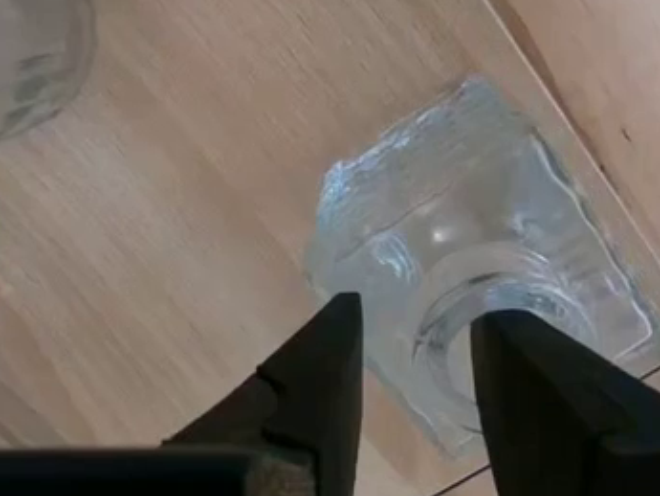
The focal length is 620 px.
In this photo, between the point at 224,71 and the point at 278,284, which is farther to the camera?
the point at 278,284

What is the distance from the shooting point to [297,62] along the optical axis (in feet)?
0.554

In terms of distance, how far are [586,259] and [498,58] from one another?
2.59 inches

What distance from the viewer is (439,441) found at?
0.696 ft

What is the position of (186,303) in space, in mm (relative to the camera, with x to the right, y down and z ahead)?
(-45, 17, 201)

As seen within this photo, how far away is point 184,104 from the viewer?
17.6 centimetres

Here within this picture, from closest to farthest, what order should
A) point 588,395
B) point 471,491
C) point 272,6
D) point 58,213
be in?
point 588,395 < point 272,6 < point 58,213 < point 471,491

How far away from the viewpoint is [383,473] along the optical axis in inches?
8.75

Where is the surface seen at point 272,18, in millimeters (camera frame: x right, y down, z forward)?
(-15, -62, 165)

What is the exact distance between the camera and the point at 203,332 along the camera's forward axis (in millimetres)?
204

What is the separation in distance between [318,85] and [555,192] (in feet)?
0.245

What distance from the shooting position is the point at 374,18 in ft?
0.534

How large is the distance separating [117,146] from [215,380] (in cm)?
8.2

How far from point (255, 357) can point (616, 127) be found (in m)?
0.148

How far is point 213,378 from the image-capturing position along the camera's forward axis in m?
0.211

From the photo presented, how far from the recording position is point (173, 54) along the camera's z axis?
6.71 inches

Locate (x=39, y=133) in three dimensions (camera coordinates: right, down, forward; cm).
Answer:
(-8.4, -3.3, 18.2)

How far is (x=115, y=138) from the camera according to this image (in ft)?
0.594

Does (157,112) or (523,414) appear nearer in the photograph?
(523,414)

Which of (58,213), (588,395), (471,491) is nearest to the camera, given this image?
(588,395)

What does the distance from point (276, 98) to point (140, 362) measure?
0.328 ft

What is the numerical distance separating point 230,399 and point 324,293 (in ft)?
0.412

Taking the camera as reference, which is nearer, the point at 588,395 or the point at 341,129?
the point at 588,395
